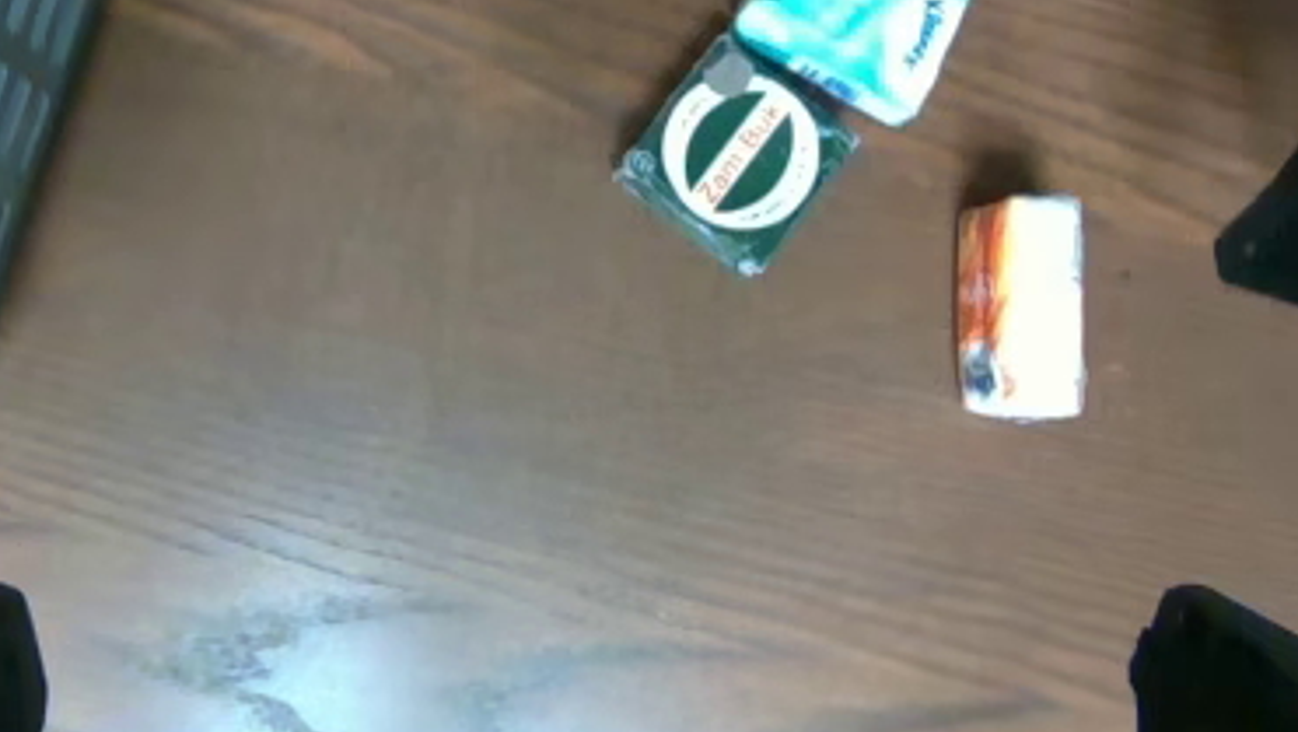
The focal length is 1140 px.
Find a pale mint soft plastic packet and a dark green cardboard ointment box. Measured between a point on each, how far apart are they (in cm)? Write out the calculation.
Pale mint soft plastic packet: pixel (855, 12), depth: about 40.1 cm
Dark green cardboard ointment box: pixel (746, 145), depth: about 40.2 cm
Difference in the image plane: about 6.1 cm
Depth difference = 40.2 - 40.1 = 0.1 cm
Distance = sqrt(difference in the image plane^2 + depth difference^2) = sqrt(6.1^2 + 0.1^2) = 6.1 cm
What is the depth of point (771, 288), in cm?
42.5
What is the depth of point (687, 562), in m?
0.414
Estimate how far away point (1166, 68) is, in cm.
44.5
